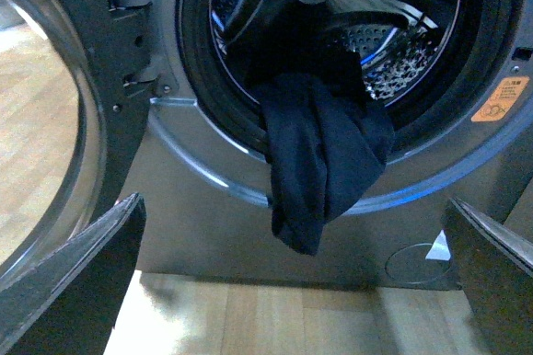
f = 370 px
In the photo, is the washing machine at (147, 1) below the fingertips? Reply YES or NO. NO.
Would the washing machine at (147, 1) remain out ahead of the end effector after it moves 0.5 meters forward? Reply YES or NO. NO.
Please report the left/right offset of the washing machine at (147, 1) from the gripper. 5 inches left.
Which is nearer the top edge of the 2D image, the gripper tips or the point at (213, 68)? The point at (213, 68).
